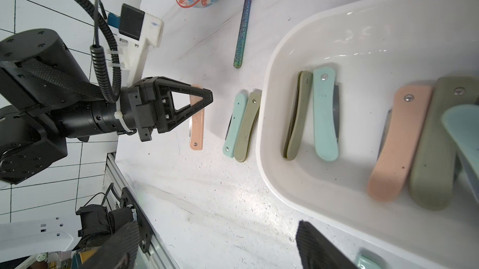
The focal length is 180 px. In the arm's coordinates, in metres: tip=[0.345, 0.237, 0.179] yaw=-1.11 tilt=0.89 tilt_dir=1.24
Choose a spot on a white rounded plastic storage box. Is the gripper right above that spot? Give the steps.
White rounded plastic storage box: pixel (401, 38)
Going straight down, the gripper lands at: (286, 199)
Gap right in the picture: about 0.091 m
Gap up in the picture: about 0.137 m
Picture right, in the arm's axes = (cos(yaw), sin(yaw)) = (cos(-1.11), sin(-1.11)) = (0.445, -0.896)
Picture up, in the arm's axes = (-sin(yaw), cos(yaw)) = (0.896, 0.445)
Move = gap right * picture right + gap up * picture up = 0.091 * (0.445, -0.896) + 0.137 * (0.896, 0.445) = (0.163, -0.021) m
Target = tip + move = (0.345, 0.237) + (0.163, -0.021) = (0.508, 0.216) m
Distance to move = sqrt(0.163^2 + (-0.021)^2) = 0.164 m
Lined up (within 0.02 m)? 0.164 >= 0.02, so no
